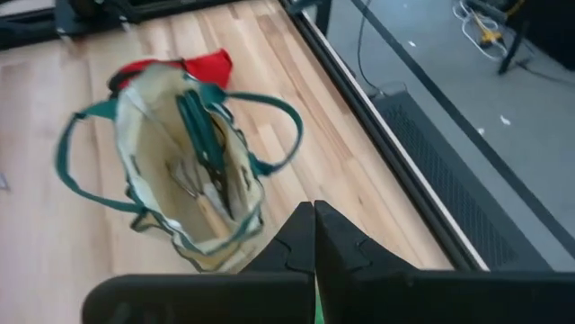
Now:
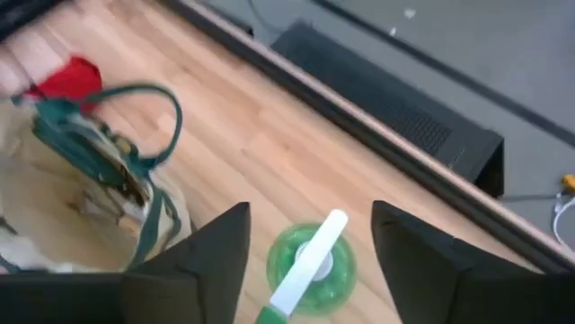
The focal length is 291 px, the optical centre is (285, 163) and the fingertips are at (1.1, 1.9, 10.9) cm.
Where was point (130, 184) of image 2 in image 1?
[226, 172]
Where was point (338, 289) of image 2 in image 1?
out of view
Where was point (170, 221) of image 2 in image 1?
[257, 224]
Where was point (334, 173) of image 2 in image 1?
[394, 243]
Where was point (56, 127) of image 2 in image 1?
[204, 107]
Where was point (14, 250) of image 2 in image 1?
[141, 188]
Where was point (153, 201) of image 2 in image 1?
[257, 202]
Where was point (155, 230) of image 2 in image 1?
[247, 225]
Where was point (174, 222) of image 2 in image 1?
[259, 226]
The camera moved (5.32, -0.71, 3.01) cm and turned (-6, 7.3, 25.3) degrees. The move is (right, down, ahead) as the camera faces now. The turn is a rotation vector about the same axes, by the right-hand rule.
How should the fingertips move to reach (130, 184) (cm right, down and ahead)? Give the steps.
Same point in image 1: (226, 172)
Lens distortion: small
Corrected for the turn = (226, 172) rotated by (6, -7.3, -25.3) degrees = (191, 176)
Disparity in x = 191 - 130 = 61 px
Pixels from centre = 191 - 285 = -94 px
Depth = (focal length * move right - pixels from centre * move ahead) / disparity = (291 * 5.32 - (-94) * 3.01) / 61 = (1548.12 - (-282.94)) / 61 = 1831.06 / 61 = 30.0 cm
Right of the camera = (x - centre x) * depth / focal length = (130 - 285) * 30.0 / 291 = -16.0 cm
Down from the camera = (y - centre y) * depth / focal length = (184 - 163) * 30.0 / 291 = 2.2 cm
From the fingertips = (right, down, depth) - fingertips = (-16.0, 2.2, 30.0) - (1.1, 1.9, 10.9) = (-17.1, 0.3, 19.1) cm
Between the fingers? no
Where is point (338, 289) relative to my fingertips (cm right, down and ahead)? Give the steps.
Same point in image 1: out of view, so can't triangulate
Depth: about 27.3 cm
Right of the camera = (x - centre x) * depth / focal length = (338 - 285) * 27.3 / 291 = 5.0 cm
Down from the camera = (y - centre y) * depth / focal length = (289 - 163) * 27.3 / 291 = 11.8 cm
From the fingertips = (right, down, depth) - fingertips = (5.0, 11.8, 27.3) - (1.1, 1.9, 10.9) = (3.9, 9.9, 16.4) cm
Between the fingers? no
